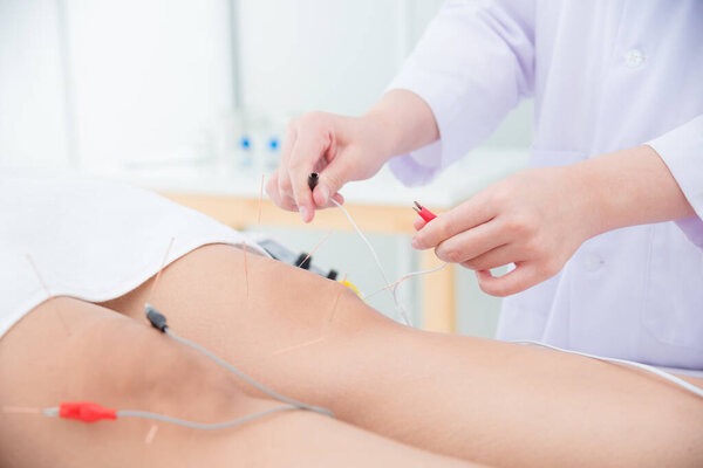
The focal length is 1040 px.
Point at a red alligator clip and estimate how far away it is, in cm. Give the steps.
Location: (86, 412)
Edges: (59, 410), (116, 414)
Size in the image = √((116 − 59)² + (414 − 410)²) = 57 px
Real size ≈ 3.8 cm
Distance from the camera = focal length × real size / size in the image = 1040 × 3.8 / 57 = 69.3 cm
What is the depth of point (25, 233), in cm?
85.7
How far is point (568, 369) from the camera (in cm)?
80.0
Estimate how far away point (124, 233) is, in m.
0.908
